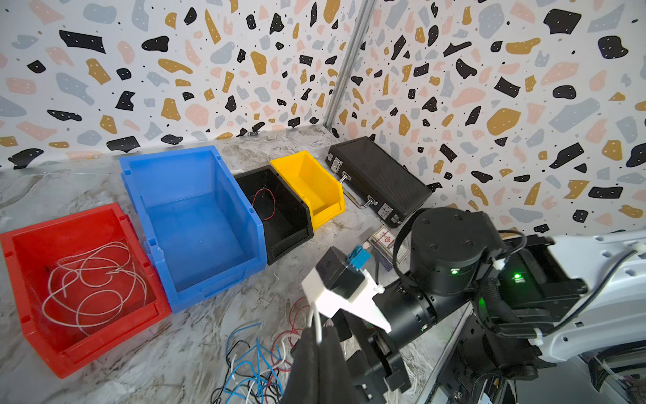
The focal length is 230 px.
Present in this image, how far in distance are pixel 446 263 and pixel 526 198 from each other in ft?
1.85

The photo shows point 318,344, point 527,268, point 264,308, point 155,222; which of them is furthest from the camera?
point 155,222

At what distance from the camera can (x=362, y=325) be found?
229 mm

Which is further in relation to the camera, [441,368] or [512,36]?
[512,36]

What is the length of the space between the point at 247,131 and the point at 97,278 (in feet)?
1.67

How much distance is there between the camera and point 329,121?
0.92m

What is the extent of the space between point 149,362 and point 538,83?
86.4cm

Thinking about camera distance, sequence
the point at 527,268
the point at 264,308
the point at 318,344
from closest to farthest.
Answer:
the point at 318,344 < the point at 527,268 < the point at 264,308

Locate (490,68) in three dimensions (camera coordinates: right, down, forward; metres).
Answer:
(0.410, -0.317, 0.541)

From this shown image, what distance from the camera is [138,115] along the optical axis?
0.50 m

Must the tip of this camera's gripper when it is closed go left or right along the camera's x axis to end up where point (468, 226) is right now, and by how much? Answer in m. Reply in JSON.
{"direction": "right", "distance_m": 0.131}

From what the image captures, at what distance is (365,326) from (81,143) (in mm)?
628

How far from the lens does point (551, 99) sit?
487mm

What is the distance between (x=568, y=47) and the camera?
17.74 inches

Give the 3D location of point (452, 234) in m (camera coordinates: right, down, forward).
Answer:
(0.116, 0.020, 0.198)

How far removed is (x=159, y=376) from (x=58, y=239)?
0.760 ft

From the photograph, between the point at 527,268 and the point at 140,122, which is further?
the point at 140,122

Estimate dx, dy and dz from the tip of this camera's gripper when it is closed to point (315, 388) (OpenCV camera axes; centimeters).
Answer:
(-0.1, -0.3, -3.2)

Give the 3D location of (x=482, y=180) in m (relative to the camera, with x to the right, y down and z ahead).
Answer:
(0.449, -0.074, 0.621)

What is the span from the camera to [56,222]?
1.009 ft

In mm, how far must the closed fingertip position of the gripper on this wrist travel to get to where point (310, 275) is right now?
111

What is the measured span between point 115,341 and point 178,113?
18.35 inches

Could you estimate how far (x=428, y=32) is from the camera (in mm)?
606

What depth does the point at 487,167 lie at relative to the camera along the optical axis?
60.4 centimetres

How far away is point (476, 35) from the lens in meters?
0.54

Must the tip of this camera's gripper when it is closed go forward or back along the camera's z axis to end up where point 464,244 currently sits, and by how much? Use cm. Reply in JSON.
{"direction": "forward", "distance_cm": 9.5}

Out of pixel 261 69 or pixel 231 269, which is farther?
pixel 261 69
